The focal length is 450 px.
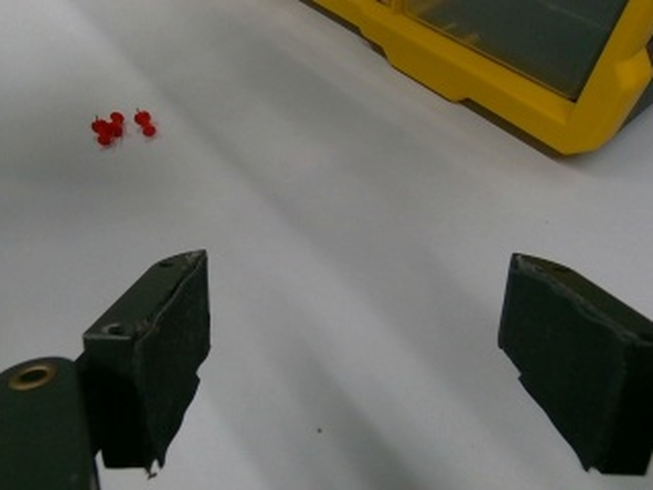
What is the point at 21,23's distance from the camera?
1.095ft

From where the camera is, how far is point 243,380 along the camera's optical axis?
0.164 meters

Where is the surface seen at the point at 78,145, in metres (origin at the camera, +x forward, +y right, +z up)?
(0.246, -0.141, 0.056)

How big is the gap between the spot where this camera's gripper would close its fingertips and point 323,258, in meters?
0.082

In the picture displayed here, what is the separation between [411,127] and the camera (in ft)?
0.791

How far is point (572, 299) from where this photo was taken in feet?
0.263

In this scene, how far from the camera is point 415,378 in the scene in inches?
6.39

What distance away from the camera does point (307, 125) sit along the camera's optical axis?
0.246 metres

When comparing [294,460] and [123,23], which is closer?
[294,460]

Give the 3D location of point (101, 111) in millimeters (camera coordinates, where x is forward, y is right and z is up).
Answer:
(264, -137, 81)

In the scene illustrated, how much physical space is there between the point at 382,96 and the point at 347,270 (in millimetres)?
120

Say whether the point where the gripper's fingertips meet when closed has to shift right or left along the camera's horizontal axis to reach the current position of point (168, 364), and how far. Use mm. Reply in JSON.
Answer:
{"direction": "left", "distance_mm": 32}

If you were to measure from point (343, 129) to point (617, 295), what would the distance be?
149 millimetres

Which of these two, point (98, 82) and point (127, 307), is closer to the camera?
point (127, 307)

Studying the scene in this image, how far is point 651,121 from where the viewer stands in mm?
238

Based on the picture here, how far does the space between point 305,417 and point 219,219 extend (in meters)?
0.101

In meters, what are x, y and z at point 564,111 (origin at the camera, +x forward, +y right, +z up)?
(0.208, 0.110, 0.062)

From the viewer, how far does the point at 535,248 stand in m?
0.194

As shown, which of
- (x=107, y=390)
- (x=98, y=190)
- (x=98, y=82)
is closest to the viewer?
(x=107, y=390)

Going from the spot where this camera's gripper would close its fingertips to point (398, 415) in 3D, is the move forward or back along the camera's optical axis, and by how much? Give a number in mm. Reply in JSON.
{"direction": "forward", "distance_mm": 42}

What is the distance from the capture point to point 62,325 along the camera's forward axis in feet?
0.593

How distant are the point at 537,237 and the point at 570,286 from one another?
12.3 cm

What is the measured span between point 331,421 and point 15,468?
120 mm

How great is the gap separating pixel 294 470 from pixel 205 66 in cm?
24.7

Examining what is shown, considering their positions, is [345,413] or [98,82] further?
[98,82]

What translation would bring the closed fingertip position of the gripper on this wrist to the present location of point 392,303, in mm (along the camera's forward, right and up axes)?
(68, 22, -17)

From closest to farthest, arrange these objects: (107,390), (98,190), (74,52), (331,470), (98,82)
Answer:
1. (107,390)
2. (331,470)
3. (98,190)
4. (98,82)
5. (74,52)
